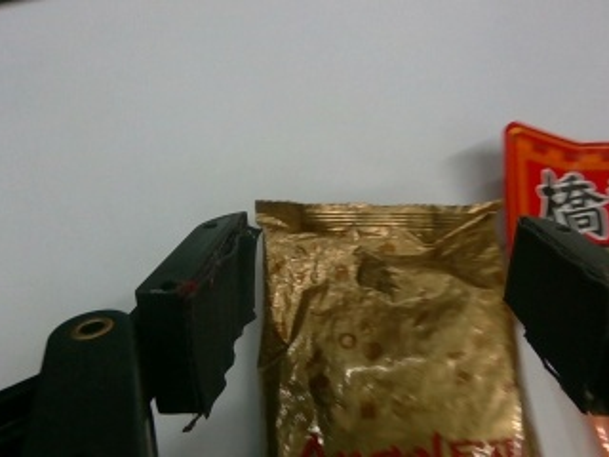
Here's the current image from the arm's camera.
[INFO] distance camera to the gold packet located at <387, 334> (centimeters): 13
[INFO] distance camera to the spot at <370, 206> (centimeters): 15
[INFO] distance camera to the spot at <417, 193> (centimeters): 18
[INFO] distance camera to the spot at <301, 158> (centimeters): 19
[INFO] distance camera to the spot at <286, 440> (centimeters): 12
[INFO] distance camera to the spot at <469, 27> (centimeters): 24
